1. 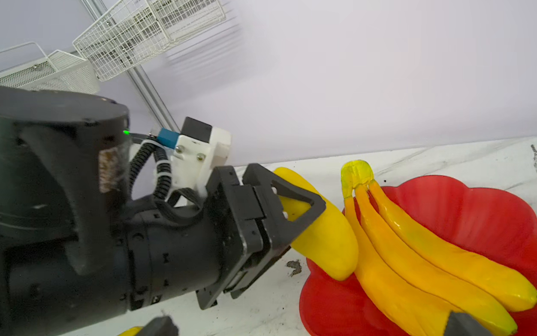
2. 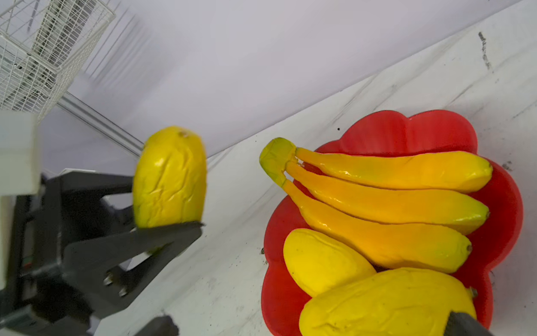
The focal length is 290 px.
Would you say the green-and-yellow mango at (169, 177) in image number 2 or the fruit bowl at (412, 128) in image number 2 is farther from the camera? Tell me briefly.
The fruit bowl, it's more distant.
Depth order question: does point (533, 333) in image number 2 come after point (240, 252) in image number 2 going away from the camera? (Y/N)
N
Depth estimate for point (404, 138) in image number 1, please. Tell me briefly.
I'd say 538 mm.
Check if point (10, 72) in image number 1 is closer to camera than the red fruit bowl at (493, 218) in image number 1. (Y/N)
N
